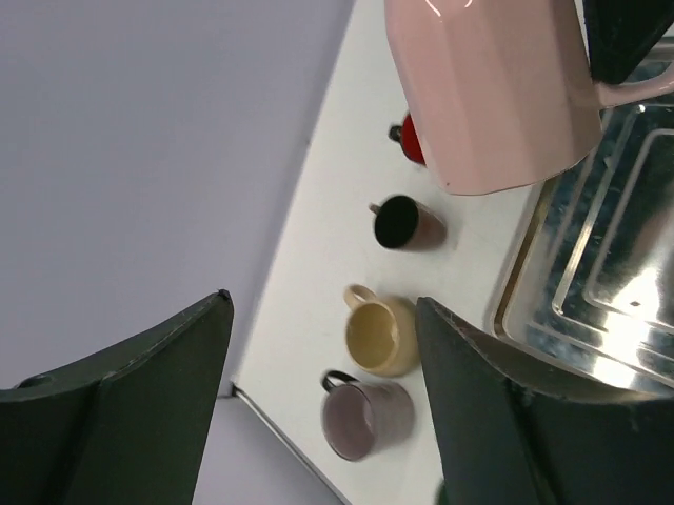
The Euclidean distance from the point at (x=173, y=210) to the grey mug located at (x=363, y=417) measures 42.7cm.
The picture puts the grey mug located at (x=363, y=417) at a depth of 57.3cm.
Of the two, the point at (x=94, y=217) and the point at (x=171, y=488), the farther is the point at (x=94, y=217).
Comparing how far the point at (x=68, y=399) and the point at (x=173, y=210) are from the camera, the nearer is the point at (x=68, y=399).
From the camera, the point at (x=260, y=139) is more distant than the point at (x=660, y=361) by 35.8cm.
